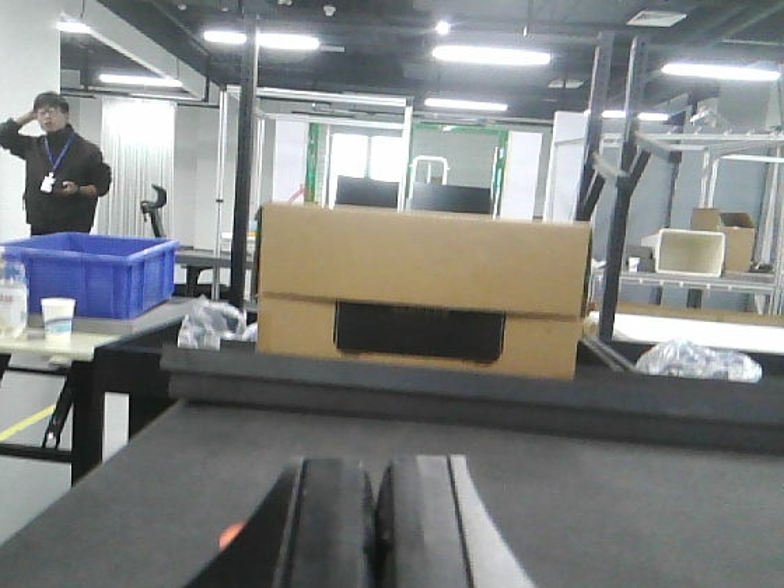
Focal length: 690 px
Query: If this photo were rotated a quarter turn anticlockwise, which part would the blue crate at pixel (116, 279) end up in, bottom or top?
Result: Bottom
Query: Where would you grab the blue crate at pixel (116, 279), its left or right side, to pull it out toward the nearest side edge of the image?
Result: Left
